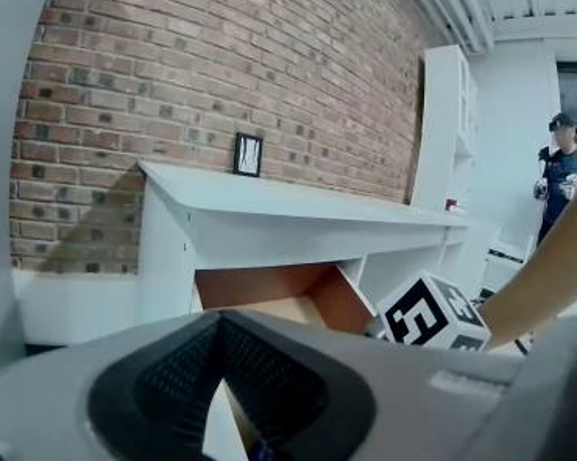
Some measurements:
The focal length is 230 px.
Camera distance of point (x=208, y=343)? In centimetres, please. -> 9.0
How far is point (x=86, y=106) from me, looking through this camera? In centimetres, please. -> 43.7
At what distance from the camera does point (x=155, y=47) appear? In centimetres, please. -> 50.4
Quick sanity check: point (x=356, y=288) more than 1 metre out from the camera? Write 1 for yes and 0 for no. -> 0
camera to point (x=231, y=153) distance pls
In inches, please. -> 31.1
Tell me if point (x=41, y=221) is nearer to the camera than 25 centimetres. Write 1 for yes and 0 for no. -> 0
